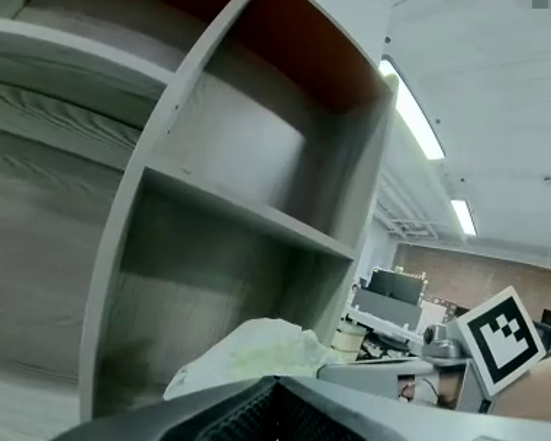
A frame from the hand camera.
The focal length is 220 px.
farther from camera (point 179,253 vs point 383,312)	point 383,312
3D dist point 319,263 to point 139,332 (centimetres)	27
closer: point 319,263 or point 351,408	point 351,408
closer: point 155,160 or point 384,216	point 155,160
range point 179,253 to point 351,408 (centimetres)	27
